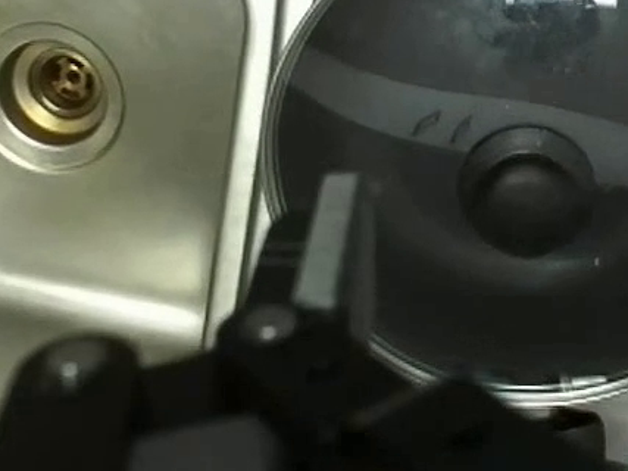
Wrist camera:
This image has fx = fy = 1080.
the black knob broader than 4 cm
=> Yes
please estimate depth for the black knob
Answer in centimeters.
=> 44.9
